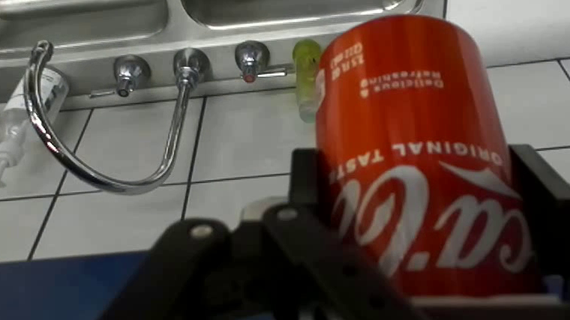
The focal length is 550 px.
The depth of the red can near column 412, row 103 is 14.6 centimetres.
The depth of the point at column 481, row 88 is 15.8 centimetres.
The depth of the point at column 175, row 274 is 10.5 centimetres.
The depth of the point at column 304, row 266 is 10.0 centimetres.
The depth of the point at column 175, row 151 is 79.4 centimetres.
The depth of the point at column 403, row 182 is 13.5 centimetres.
